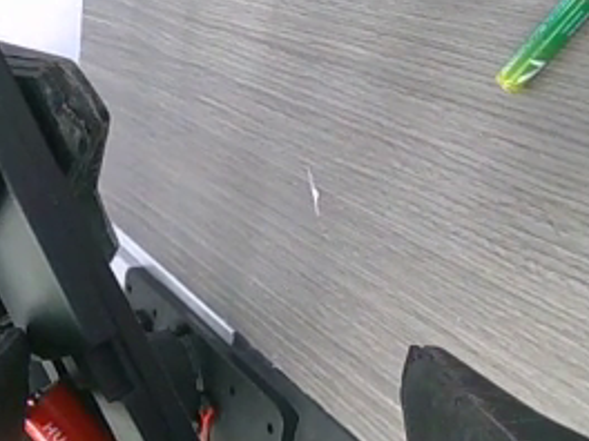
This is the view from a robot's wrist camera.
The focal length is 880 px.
Query: Report the depth value at pixel (471, 230).
Options: 34 centimetres | 22 centimetres
Result: 34 centimetres
Query: Identify whichever of pixel (92, 150) and pixel (186, 232) lies farther from the camera.
Options: pixel (92, 150) | pixel (186, 232)
Result: pixel (186, 232)
Query: What distance is pixel (32, 134) from the camera at?
Options: 26 centimetres | 13 centimetres | 54 centimetres
Result: 13 centimetres
Query: how far pixel (92, 150) from pixel (32, 134)
A rough figure will do.
Result: 1 centimetre
Query: Pixel (277, 390) and pixel (177, 226): which of them is farther from the lens?
Options: pixel (277, 390) | pixel (177, 226)
Result: pixel (177, 226)
Query: Estimate depth: pixel (56, 402).
Options: 9 centimetres | 14 centimetres
Result: 14 centimetres
